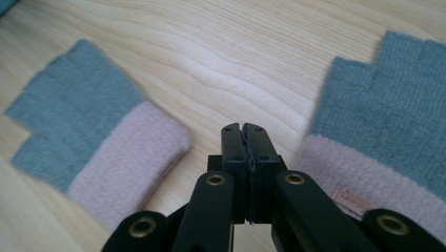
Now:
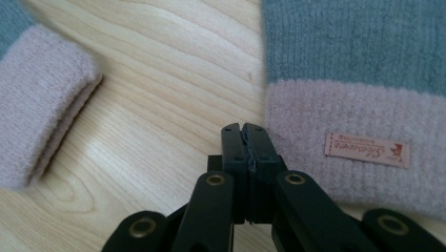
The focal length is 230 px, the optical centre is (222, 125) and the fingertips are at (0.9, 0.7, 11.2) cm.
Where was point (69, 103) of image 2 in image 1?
[166, 167]
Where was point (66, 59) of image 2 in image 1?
[168, 132]
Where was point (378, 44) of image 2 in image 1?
[400, 139]
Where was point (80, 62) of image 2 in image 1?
[178, 136]
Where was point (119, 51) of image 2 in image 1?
[202, 126]
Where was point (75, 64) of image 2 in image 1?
[175, 137]
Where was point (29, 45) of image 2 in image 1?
[140, 118]
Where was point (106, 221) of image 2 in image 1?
out of view
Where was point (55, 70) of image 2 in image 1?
[159, 141]
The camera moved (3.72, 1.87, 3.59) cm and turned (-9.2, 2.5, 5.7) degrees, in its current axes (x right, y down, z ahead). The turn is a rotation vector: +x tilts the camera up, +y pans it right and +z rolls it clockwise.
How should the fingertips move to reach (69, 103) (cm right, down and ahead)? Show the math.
Same point in image 1: (166, 167)
Lens distortion: small
Without the rotation = (166, 167) rotated by (9.2, -2.5, -5.7) degrees = (159, 136)
Parallax in x = 159 - 69 = 90 px
Pixels from centre = 159 - 222 = -63 px
Depth = (focal length · move right - pixels from centre · move ahead) / parallax = (230 · 3.72 - (-63) · 3.59) / 90 = (855.6 - (-226.17)) / 90 = 1081.77 / 90 = 12.0 cm
Right of the camera = (x - centre x) · depth / focal length = (69 - 222) · 12.0 / 230 = -8.0 cm
Down from the camera = (y - centre y) · depth / focal length = (103 - 125) · 12.0 / 230 = -1.1 cm
From the fingertips = (right, down, depth) - fingertips = (-8.0, -1.1, 12.0) - (0.9, 0.7, 11.2) = (-8.9, -1.8, 0.8) cm
If I closed now, would that point be between the fingertips? no
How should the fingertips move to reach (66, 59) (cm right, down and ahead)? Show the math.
Same point in image 1: (168, 132)
Lens distortion: small
Without the rotation = (168, 132) rotated by (9.2, -2.5, -5.7) degrees = (156, 101)
Parallax in x = 156 - 66 = 90 px
Pixels from centre = 156 - 222 = -66 px
Depth = (focal length · move right - pixels from centre · move ahead) / parallax = (230 · 3.72 - (-66) · 3.59) / 90 = (855.6 - (-236.94)) / 90 = 1092.54 / 90 = 12.1 cm
Right of the camera ≈ -8.3 cm
Down from the camera ≈ -3.6 cm
From the fingertips = (right, down, depth) - fingertips = (-8.3, -3.6, 12.1) - (0.9, 0.7, 11.2) = (-9.2, -4.3, 0.9) cm
If I closed now, would that point be between the fingertips? no
